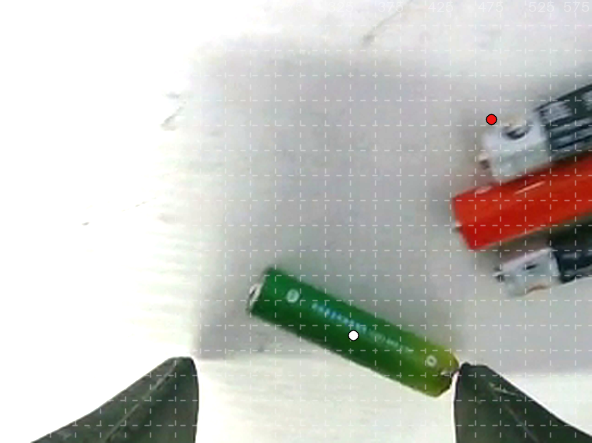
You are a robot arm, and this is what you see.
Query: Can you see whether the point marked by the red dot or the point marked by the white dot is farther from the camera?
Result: the point marked by the white dot
